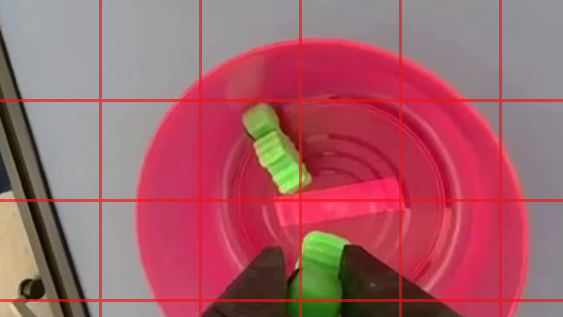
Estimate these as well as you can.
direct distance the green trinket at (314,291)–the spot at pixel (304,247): 0.012 metres
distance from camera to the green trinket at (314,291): 0.097 metres
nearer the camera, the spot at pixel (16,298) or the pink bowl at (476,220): the pink bowl at (476,220)
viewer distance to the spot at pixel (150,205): 0.158 metres
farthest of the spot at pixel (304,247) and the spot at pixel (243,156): the spot at pixel (243,156)
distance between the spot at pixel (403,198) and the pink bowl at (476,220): 0.025 metres
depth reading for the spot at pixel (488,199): 0.147 metres
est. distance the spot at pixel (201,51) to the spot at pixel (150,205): 0.066 metres
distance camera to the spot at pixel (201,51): 0.186 metres
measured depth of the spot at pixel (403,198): 0.170 metres
